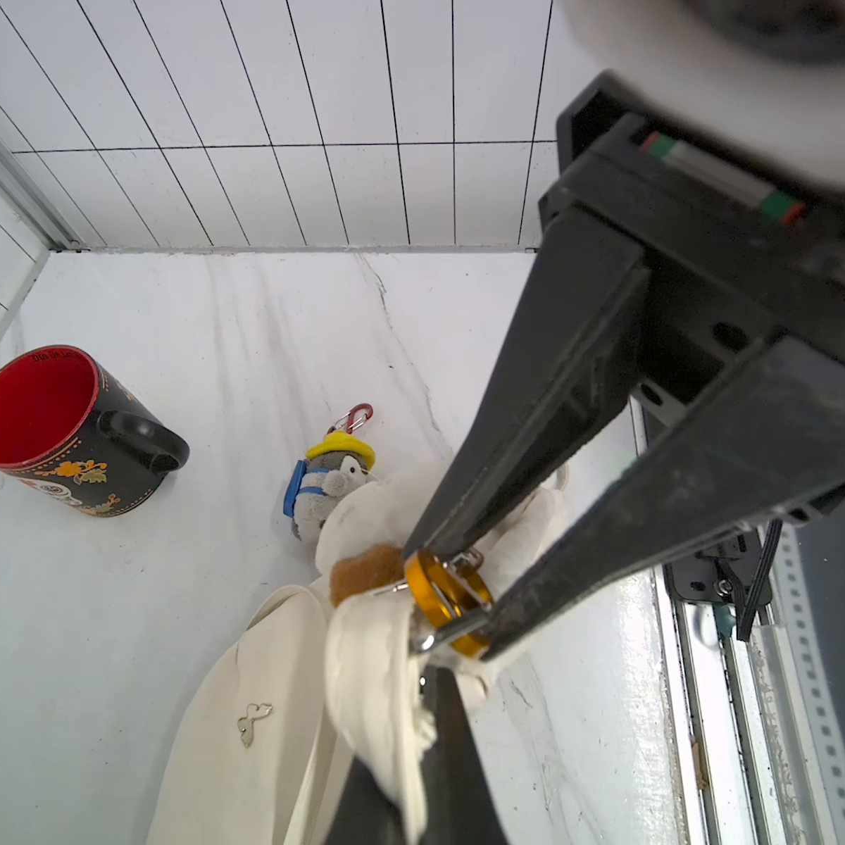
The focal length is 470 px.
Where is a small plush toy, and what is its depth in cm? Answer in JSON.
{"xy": [333, 467], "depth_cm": 37.5}
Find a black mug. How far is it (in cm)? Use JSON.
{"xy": [65, 400], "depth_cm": 40.1}
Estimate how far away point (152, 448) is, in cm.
37.2
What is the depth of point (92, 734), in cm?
35.2
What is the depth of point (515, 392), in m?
0.095
